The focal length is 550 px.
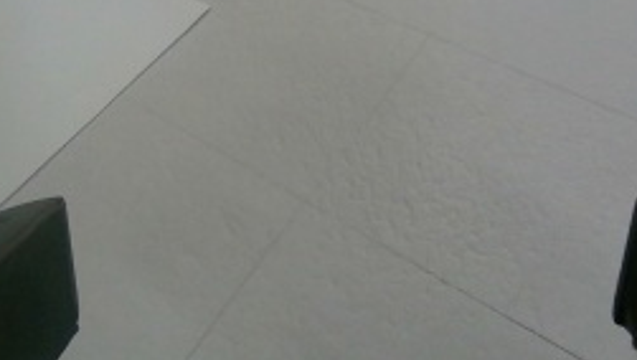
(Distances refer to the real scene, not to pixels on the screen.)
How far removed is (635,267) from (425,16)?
17.0cm

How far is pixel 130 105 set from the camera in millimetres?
222

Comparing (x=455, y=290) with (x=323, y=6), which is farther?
(x=323, y=6)

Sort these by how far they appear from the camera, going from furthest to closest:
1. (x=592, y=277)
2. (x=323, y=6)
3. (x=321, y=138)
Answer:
(x=323, y=6) → (x=321, y=138) → (x=592, y=277)

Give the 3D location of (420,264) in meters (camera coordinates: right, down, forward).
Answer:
(0.033, 0.028, 0.183)

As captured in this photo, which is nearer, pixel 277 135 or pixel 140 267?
pixel 140 267

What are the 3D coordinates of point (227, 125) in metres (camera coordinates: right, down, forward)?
(-0.036, -0.021, 0.215)

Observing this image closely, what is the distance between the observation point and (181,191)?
20.1 cm

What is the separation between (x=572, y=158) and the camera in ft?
0.655

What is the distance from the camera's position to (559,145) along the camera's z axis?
0.203m

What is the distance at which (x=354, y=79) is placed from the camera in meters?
0.223

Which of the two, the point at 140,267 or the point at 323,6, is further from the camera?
the point at 323,6

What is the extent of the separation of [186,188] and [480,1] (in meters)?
0.148

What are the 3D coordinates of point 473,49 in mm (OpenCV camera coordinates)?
(63, -53, 227)

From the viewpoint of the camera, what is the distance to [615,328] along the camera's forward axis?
16.9 cm

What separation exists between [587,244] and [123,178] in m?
0.165

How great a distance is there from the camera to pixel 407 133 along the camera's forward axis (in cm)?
20.9

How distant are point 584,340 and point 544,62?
110mm

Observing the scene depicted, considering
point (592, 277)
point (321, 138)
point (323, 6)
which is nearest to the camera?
point (592, 277)

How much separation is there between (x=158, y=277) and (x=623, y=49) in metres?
0.198

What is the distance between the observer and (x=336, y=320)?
175mm

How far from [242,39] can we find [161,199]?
0.266ft

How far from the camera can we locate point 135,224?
195 millimetres
